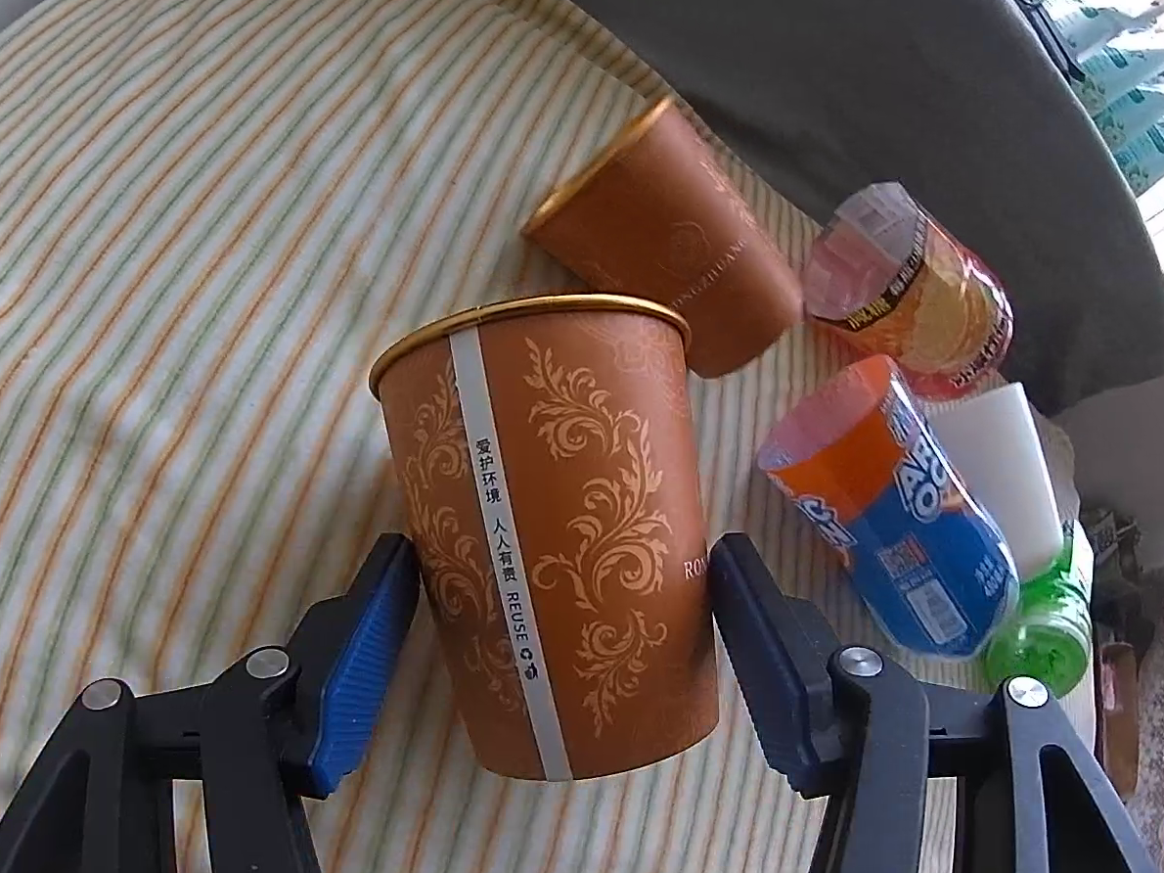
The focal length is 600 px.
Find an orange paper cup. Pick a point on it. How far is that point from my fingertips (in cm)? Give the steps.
Where the fingertips would meet: at (563, 546), depth ~ 13.1 cm
Orange paper cup: at (540, 438), depth ~ 9.5 cm
Forward = object depth - fingertip depth = 9.5 - 13.1 = -3.6 cm
Right of the fingertips ~ -0.4 cm
Down from the fingertips ~ -2.7 cm
Straight-line distance = sqrt(forward**2 + right**2 + down**2) = sqrt((-3.6)**2 + (-0.4)**2 + (-2.7)**2) = 4.5 cm
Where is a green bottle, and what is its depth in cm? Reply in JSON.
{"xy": [1046, 642], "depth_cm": 22.0}
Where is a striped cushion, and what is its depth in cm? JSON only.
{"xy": [89, 333], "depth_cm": 12.5}
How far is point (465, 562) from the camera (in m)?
0.10
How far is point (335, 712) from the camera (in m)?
0.07
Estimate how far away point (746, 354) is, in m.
0.20
